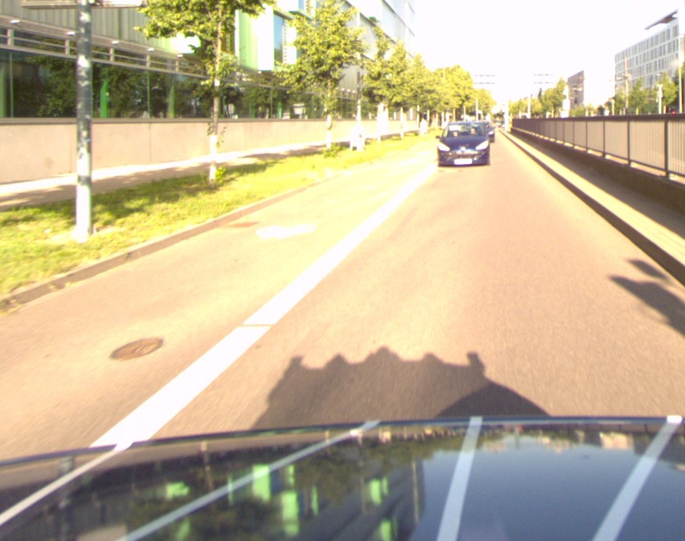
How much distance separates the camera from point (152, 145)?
20973 mm

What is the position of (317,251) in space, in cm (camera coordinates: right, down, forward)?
(-26, -29, 821)

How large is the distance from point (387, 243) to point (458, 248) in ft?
3.63

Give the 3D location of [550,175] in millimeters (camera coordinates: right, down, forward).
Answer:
(5607, -2423, 14971)

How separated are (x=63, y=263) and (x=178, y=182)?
324 inches

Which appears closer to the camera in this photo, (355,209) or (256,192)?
(355,209)

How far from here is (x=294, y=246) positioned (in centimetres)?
863

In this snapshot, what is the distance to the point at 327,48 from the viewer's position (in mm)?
22013

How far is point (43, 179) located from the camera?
1660 centimetres

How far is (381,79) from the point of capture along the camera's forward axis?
32842mm

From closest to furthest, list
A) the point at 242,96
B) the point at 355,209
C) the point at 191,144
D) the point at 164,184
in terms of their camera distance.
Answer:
1. the point at 355,209
2. the point at 164,184
3. the point at 191,144
4. the point at 242,96

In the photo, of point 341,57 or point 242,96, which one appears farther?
point 242,96

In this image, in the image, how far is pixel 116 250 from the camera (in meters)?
8.76

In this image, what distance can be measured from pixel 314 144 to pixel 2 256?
26.7 metres

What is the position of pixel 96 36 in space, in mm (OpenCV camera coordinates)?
(-6921, -6755, 17713)

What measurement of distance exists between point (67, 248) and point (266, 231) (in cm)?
262

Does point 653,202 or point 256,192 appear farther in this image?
point 256,192

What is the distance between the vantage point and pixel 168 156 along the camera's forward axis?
2199 centimetres

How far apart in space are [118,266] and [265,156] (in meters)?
17.7

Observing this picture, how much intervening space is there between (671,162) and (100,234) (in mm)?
8728

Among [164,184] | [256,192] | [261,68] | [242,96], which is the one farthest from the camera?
[242,96]

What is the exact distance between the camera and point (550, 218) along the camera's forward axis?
919cm

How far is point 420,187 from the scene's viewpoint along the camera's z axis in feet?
47.4
